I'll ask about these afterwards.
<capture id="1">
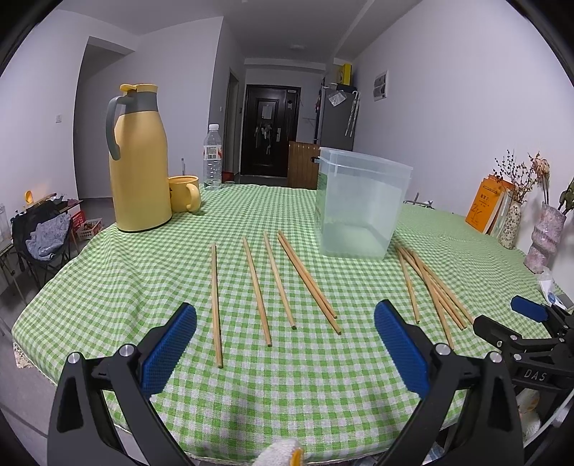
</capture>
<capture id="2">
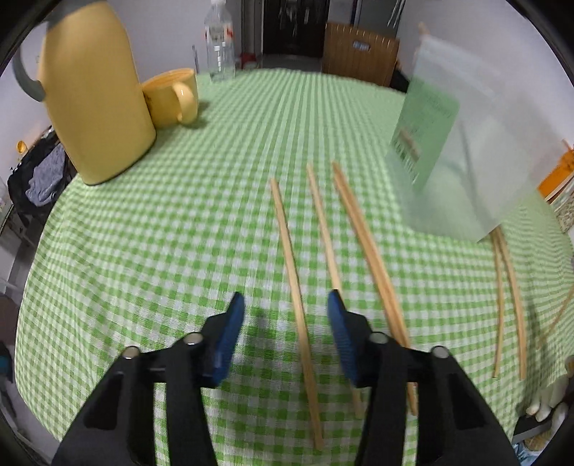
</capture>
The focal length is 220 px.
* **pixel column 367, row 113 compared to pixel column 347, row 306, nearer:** pixel column 347, row 306
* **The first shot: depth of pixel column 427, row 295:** 289 mm
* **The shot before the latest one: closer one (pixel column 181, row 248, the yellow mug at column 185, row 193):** pixel column 181, row 248
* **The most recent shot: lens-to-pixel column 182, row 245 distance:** 178 mm
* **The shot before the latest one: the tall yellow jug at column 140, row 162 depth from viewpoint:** 339 mm
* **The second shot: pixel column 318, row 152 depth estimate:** 253 mm
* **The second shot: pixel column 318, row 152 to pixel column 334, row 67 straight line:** 1021 mm
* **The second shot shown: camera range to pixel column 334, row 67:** 857 mm
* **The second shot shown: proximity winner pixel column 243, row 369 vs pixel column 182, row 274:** pixel column 243, row 369
